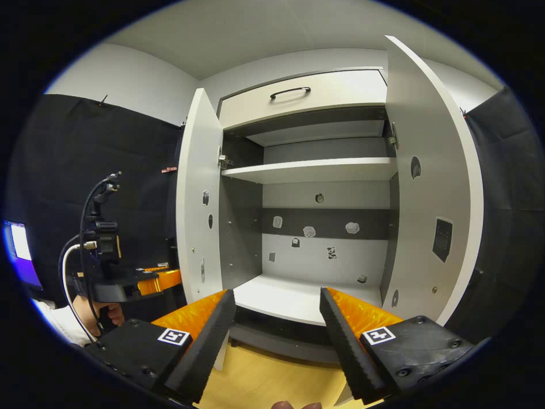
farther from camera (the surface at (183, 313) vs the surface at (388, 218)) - the surface at (388, 218)
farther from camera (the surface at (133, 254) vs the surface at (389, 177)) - the surface at (133, 254)
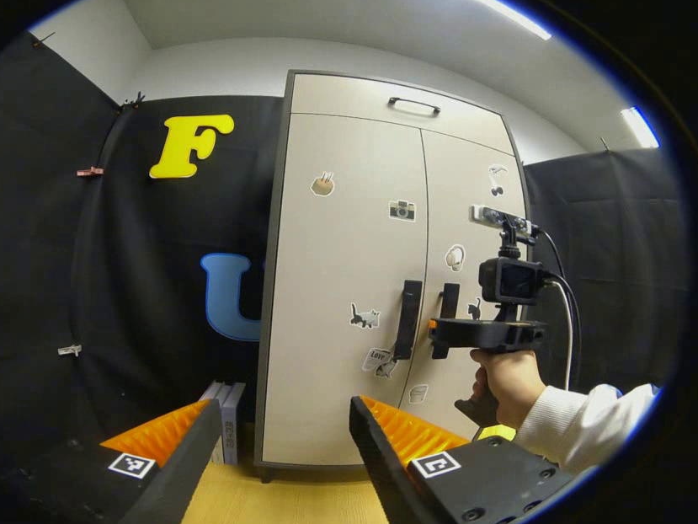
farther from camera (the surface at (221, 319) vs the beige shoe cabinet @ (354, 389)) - the surface at (221, 319)
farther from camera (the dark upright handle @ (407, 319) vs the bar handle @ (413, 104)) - the bar handle
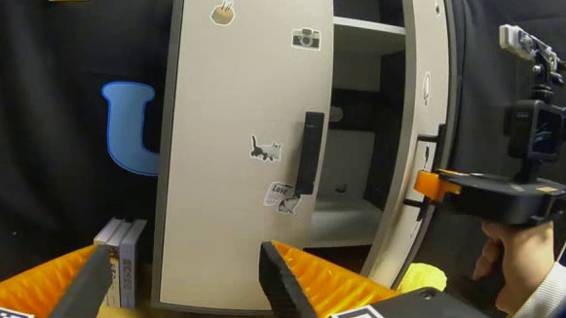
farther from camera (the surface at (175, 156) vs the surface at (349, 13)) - the surface at (349, 13)
